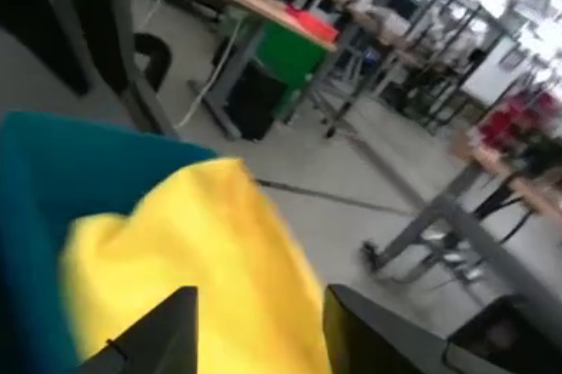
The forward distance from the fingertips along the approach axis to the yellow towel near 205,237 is 20.2 centimeters.
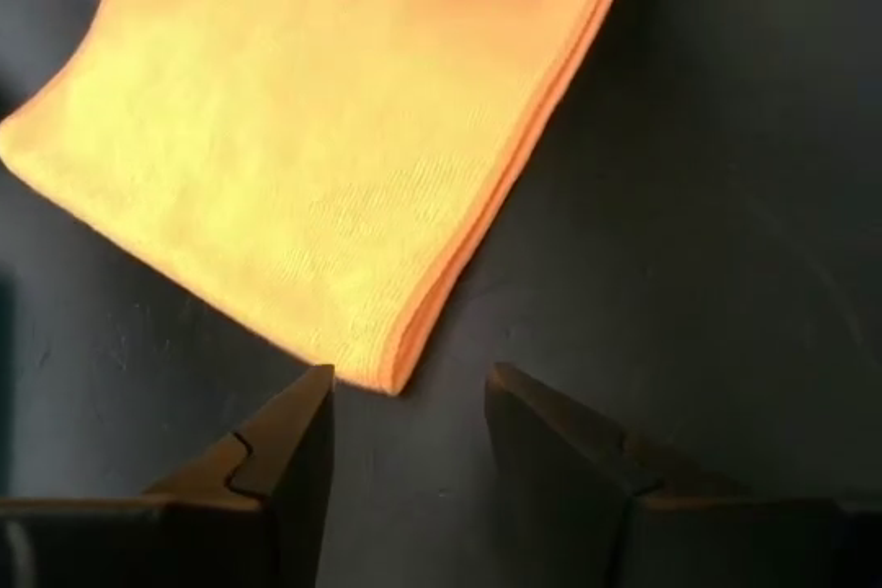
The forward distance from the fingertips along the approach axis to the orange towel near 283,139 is 14.4 centimeters.
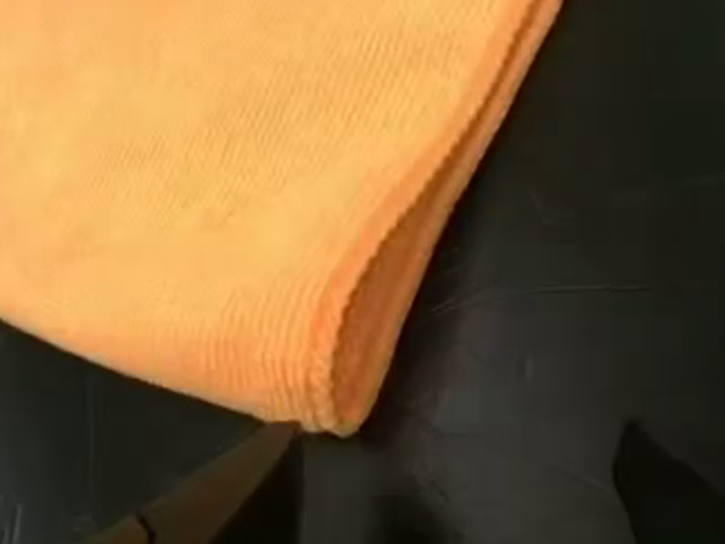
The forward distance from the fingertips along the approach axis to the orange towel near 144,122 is 6.3 centimeters.
